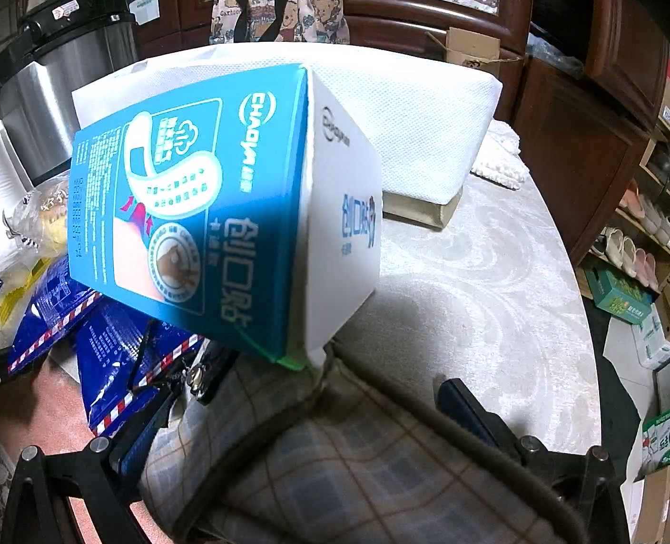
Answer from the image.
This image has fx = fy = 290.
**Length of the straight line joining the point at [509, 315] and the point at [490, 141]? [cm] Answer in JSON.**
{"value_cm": 17.9}

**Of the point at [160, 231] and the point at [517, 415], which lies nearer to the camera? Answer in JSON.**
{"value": "point at [160, 231]"}

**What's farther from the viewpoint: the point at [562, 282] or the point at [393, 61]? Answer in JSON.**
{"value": "point at [562, 282]"}

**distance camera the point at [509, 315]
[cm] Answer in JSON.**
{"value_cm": 14.0}

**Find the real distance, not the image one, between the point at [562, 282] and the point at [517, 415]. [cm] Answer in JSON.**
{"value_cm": 11.1}

